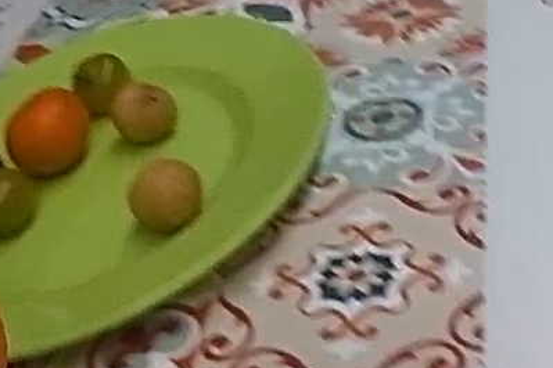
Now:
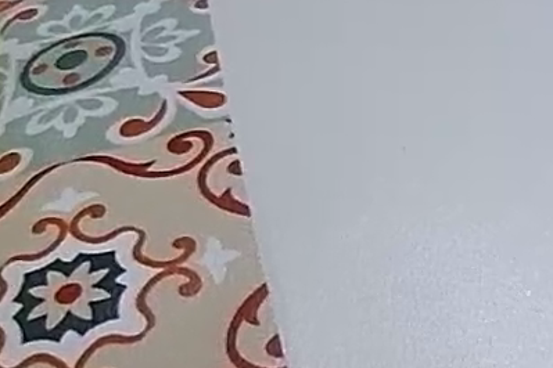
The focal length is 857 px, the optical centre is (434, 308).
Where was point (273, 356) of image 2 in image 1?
[476, 337]
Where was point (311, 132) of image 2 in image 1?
[536, 200]
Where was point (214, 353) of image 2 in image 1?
[440, 328]
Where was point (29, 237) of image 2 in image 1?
[336, 235]
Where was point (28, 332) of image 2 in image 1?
[325, 294]
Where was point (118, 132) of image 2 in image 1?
[407, 176]
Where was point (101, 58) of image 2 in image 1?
[404, 120]
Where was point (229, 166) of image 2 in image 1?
[477, 214]
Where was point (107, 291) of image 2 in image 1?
[381, 279]
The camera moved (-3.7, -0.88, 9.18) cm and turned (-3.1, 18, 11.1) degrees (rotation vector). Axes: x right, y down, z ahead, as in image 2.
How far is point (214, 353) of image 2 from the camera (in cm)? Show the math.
Same point in image 1: (440, 328)
Lens distortion: too large to triangulate
Depth by eye ≈ 16.1 cm
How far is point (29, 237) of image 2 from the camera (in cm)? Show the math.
Same point in image 1: (336, 235)
Lens distortion: too large to triangulate
Depth by eye ≈ 18.2 cm
